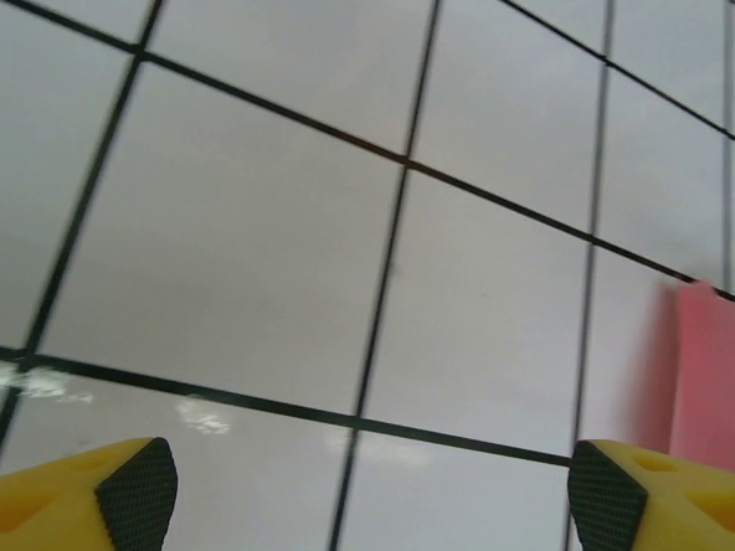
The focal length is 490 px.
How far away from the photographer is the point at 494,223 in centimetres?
20.6

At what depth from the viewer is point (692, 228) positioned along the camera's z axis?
26.1 centimetres

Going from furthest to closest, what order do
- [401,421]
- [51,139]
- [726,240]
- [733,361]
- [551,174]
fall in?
[726,240], [733,361], [551,174], [401,421], [51,139]

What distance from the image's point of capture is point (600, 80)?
0.821 ft

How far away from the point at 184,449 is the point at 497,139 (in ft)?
0.564

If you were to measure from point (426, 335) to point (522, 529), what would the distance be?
8.4cm

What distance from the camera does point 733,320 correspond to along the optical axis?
255mm

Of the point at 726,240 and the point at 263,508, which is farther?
the point at 726,240

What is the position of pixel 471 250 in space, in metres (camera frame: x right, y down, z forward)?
(0.042, -0.010, 0.199)

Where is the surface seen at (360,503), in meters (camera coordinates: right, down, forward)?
(-0.002, 0.076, 0.162)

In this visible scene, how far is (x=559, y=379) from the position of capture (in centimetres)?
20.6

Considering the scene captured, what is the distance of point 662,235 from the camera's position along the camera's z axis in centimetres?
25.0

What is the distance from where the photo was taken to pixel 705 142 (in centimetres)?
27.9

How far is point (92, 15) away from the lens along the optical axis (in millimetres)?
154

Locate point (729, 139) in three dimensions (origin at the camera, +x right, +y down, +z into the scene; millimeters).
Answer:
(214, -80, 290)

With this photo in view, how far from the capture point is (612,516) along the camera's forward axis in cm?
7.8

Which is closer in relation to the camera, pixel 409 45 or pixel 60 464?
pixel 60 464

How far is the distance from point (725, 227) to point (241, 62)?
269 millimetres

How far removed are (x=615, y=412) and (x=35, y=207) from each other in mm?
233

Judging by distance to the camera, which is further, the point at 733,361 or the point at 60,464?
the point at 733,361

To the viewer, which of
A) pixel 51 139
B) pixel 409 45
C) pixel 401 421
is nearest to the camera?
pixel 51 139

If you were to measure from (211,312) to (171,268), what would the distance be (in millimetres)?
18

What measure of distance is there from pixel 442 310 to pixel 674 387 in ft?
0.440
